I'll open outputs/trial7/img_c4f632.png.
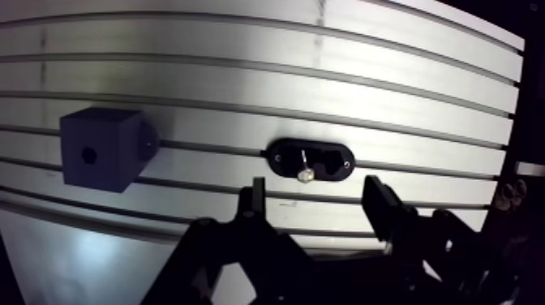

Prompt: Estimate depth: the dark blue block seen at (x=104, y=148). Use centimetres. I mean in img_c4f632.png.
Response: I'd estimate 28.4 cm.

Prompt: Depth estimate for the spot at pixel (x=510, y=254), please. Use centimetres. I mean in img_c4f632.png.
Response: It's about 164.1 cm away.

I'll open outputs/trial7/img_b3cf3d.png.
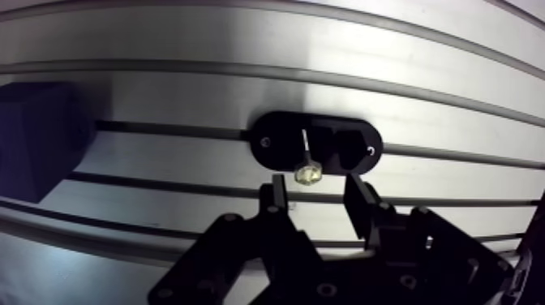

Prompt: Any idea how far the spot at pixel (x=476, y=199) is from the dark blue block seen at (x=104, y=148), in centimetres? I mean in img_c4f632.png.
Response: About 50.7 cm apart.

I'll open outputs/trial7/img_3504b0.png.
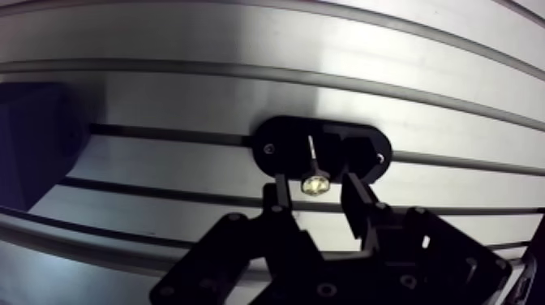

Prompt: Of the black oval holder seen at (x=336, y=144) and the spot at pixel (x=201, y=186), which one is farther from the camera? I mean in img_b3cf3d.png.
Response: That would be the spot at pixel (x=201, y=186).

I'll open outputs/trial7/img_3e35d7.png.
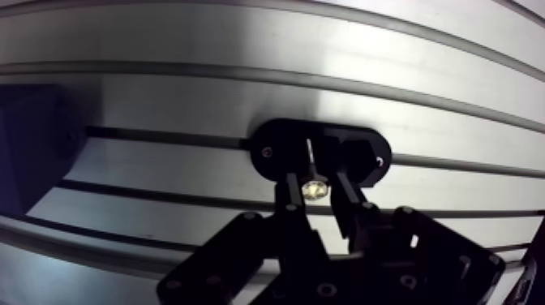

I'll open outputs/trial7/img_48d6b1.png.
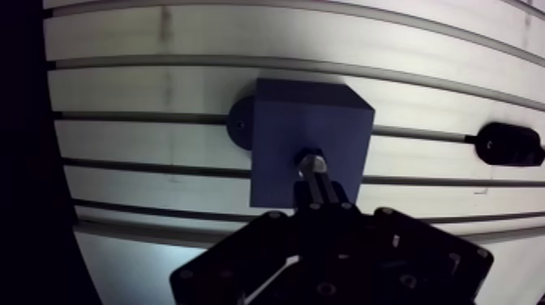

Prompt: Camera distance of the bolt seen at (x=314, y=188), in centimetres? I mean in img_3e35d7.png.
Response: It's 18.2 cm away.

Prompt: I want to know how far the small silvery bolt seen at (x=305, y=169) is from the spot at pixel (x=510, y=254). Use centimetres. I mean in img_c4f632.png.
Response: Roughly 232.0 cm in a straight line.

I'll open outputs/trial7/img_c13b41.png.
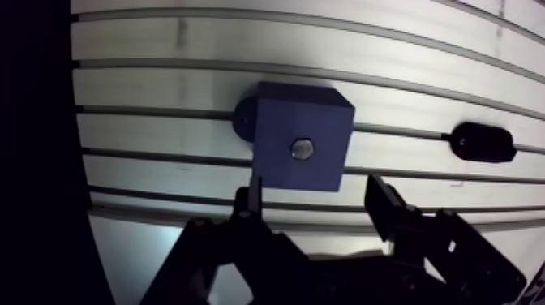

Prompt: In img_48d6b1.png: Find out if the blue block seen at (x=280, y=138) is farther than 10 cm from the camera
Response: Yep.

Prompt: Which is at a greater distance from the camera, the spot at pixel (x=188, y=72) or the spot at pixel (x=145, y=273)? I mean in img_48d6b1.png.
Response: The spot at pixel (x=145, y=273), I'd say.

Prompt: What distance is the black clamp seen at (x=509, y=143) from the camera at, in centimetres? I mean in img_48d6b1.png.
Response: I'd say 24.5 cm.

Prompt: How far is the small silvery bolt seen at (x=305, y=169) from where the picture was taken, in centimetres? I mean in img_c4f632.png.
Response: 31.9 cm, roughly.

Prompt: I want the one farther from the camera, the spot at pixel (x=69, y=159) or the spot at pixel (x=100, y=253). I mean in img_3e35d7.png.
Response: The spot at pixel (x=100, y=253), by depth.

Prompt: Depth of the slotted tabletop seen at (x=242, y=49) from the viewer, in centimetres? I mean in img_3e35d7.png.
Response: That's 19.5 cm.

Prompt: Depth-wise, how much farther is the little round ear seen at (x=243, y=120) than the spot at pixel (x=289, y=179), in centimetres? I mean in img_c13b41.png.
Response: Roughly 3.9 cm farther from the camera.

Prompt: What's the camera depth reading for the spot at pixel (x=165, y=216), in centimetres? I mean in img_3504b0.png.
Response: Depth: 24.7 cm.

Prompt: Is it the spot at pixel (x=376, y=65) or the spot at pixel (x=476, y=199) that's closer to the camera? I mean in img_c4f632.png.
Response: That would be the spot at pixel (x=376, y=65).

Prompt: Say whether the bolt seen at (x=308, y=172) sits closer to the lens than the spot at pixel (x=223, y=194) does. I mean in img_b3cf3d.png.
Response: Yep.

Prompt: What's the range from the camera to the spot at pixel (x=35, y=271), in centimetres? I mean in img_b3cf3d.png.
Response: About 28.4 cm.

